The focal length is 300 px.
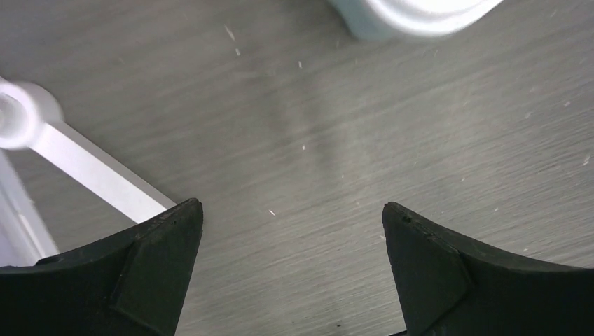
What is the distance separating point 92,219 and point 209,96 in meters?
0.170

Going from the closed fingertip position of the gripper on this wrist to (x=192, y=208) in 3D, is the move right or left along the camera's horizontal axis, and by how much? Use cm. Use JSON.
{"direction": "left", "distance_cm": 4.4}

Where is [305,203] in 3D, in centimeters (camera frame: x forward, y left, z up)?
(28.9, -0.8, -3.2)

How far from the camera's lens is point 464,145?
27.6 centimetres

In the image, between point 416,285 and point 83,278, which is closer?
point 83,278

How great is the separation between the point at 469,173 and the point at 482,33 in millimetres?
123

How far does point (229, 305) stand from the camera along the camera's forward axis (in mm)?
311

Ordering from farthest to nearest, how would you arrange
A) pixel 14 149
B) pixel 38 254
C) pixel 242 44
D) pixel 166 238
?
pixel 38 254 → pixel 14 149 → pixel 242 44 → pixel 166 238

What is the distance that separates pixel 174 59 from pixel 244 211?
0.498ft

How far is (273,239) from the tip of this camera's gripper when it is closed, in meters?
0.157

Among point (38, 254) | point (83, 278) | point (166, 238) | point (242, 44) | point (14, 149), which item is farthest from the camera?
point (38, 254)

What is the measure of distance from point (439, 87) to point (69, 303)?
11.30 inches

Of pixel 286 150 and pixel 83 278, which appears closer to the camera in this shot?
pixel 83 278

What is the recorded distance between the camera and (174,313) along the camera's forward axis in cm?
11.5

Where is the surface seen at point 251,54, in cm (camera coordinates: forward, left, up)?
(26.5, 4.0, 10.1)

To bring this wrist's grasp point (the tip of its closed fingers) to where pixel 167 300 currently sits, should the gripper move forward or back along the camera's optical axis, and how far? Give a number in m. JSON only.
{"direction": "back", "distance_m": 0.040}

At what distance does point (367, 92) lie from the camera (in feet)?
0.883

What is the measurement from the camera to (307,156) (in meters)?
0.281

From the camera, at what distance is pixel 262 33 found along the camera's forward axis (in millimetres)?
261

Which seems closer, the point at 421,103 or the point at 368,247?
the point at 421,103

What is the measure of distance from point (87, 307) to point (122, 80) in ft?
0.841

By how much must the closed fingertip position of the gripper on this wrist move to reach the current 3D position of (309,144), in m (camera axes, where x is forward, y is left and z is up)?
(0.129, -0.015, 0.041)

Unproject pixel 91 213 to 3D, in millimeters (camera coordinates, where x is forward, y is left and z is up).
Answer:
(295, 202, -43)

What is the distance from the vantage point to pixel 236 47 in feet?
0.866

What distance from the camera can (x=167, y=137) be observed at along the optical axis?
280mm

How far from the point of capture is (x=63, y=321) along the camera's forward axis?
6.2 cm
